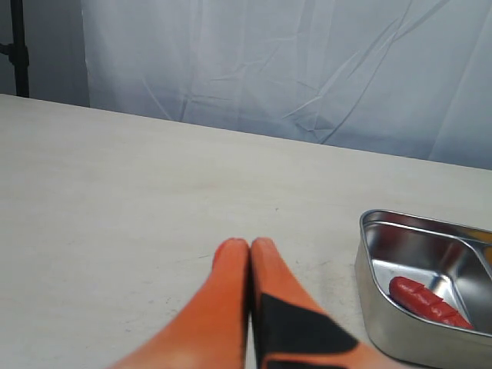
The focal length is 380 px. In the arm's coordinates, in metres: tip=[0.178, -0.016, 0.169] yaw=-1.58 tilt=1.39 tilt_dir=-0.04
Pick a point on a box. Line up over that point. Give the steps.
Box: at (368, 265)
Spot straight below the gripper: below the picture
Gap right in the picture ≈ 0.141 m
Gap up in the picture ≈ 0.165 m
Picture right, in the arm's axes = (cos(yaw), sin(yaw)) = (cos(-1.58), sin(-1.58)) = (-0.009, -1.000)
Picture up, in the arm's axes = (-sin(yaw), cos(yaw)) = (1.000, -0.009)
Move = gap right · picture right + gap up · picture up = 0.141 · (-0.009, -1.000) + 0.165 · (1.000, -0.009) = (0.164, -0.142) m
New position = tip + move = (0.178, -0.016) + (0.164, -0.142) = (0.342, -0.158) m
Distance to move = √(0.164² + (-0.142)²) = 0.217 m
Lined up before moving (within 0.02 m)? 0.217 ≥ 0.02, so no
